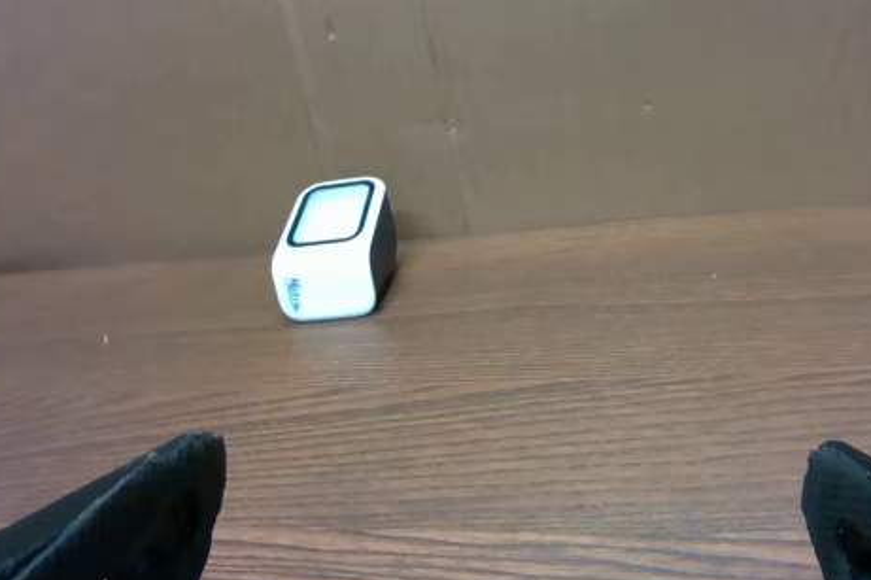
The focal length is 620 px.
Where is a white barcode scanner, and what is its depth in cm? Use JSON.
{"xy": [337, 248], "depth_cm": 52.4}
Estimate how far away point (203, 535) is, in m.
0.090
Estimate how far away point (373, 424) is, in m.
0.402
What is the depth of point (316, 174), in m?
0.673
